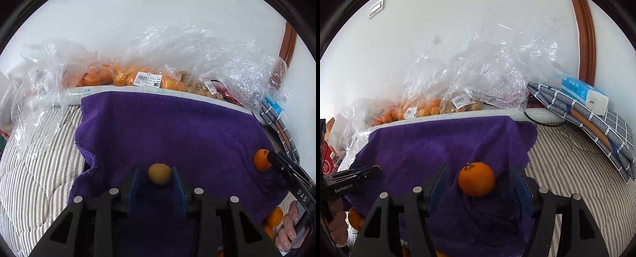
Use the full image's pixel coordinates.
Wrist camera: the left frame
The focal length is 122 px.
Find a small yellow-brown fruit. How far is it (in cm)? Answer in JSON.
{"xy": [159, 174], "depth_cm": 11.8}
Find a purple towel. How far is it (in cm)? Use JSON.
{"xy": [178, 128], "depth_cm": 18.5}
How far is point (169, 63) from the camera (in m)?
0.261
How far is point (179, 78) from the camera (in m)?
0.256
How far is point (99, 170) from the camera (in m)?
0.100
